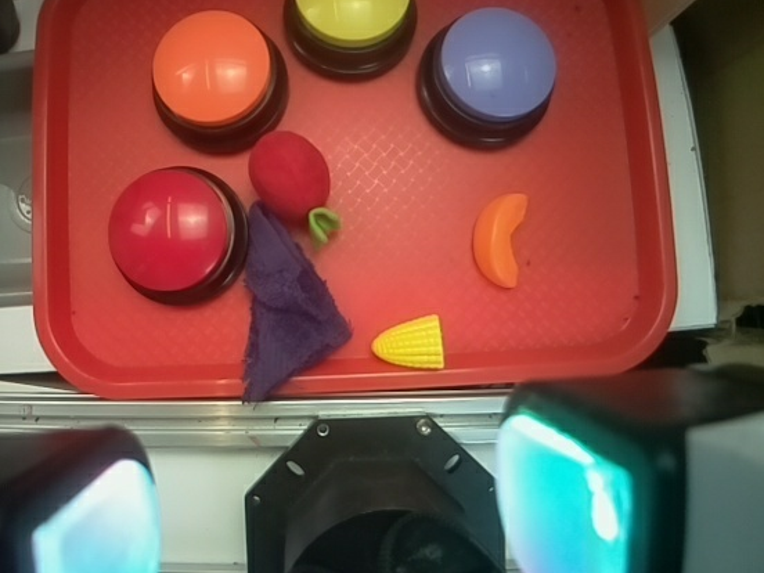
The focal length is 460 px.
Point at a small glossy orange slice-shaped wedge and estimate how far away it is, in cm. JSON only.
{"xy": [501, 241], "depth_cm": 28.3}
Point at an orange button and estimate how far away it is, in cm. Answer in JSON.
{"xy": [212, 71], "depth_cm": 26.3}
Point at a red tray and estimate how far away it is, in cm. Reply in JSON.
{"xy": [604, 230], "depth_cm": 30.0}
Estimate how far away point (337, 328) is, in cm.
28.6
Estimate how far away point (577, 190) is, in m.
0.30
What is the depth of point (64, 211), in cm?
29.5
